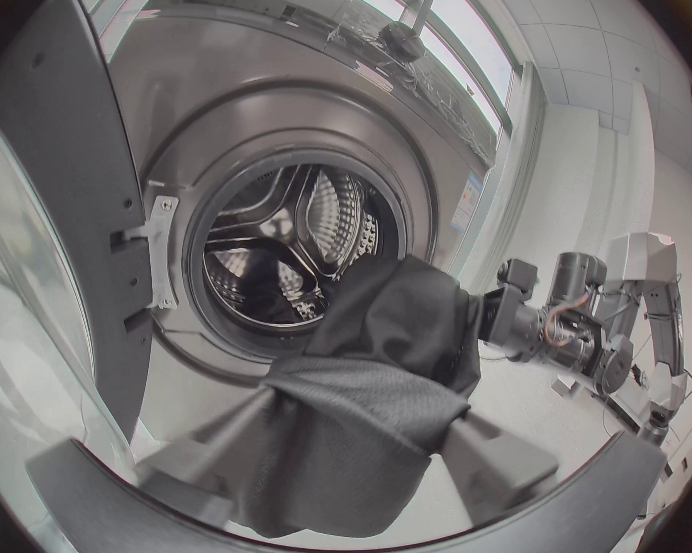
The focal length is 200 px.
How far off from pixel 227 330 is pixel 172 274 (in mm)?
109

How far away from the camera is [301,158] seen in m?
0.191

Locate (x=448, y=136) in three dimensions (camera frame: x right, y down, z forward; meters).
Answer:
(0.159, -0.216, 0.251)

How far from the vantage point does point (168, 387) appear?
224 millimetres

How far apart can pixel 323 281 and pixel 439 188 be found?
447mm

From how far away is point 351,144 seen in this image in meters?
0.211

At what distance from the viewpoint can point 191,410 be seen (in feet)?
0.865

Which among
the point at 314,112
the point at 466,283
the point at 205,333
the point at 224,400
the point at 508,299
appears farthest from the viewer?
the point at 466,283

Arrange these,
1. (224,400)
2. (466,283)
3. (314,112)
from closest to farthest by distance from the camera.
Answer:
(314,112) < (224,400) < (466,283)

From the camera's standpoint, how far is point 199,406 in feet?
0.880

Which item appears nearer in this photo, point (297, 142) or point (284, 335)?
point (297, 142)

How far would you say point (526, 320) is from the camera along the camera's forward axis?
0.144m

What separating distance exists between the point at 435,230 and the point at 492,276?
2152 millimetres

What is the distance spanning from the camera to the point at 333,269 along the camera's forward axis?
654 millimetres

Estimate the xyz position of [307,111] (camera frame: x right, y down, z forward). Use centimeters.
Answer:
(-3.9, -17.4, 17.3)

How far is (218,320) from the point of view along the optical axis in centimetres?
23.3

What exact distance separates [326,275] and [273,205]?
11.02 inches

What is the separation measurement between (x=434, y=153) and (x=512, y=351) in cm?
27.7

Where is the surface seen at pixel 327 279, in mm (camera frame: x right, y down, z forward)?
(-60, 11, 649)

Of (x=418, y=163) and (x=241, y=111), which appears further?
(x=418, y=163)

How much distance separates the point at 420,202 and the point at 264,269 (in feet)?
1.407

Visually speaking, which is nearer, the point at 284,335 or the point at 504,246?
the point at 284,335

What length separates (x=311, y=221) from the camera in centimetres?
53.6
